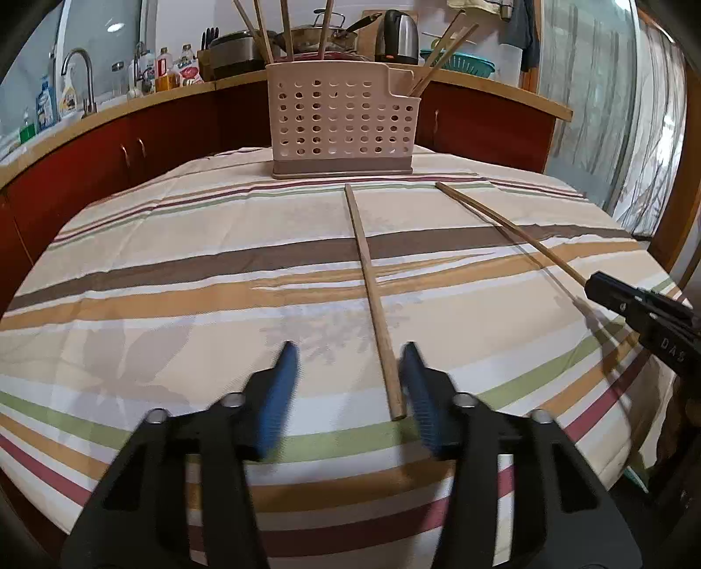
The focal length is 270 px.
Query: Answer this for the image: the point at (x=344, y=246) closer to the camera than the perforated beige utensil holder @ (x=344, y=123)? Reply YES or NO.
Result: YES
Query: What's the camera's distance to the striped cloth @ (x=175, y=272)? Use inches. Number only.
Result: 6.9
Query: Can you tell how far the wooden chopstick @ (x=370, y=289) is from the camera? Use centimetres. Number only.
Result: 16.6
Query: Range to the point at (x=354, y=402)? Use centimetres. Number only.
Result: 11.3
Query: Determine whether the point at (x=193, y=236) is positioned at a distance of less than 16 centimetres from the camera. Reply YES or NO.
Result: NO
